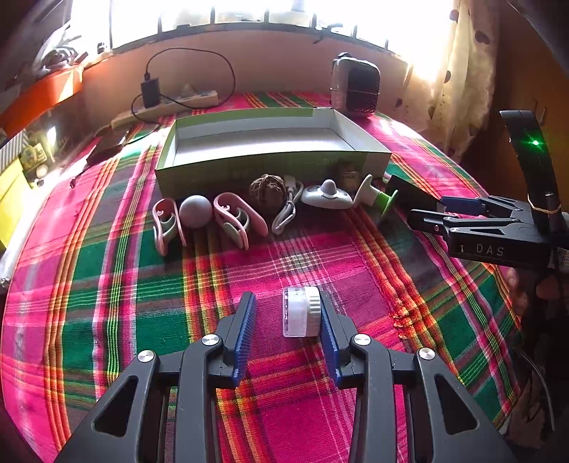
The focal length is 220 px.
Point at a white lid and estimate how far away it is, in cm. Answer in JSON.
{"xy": [314, 312], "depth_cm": 10.3}
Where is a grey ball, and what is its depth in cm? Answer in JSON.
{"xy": [196, 211], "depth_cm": 15.0}
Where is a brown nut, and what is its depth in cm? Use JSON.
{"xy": [267, 191], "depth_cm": 15.7}
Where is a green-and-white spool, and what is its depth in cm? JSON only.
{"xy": [377, 196], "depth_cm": 17.2}
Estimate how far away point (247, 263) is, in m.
0.147
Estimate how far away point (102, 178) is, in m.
0.210
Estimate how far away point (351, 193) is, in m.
0.196
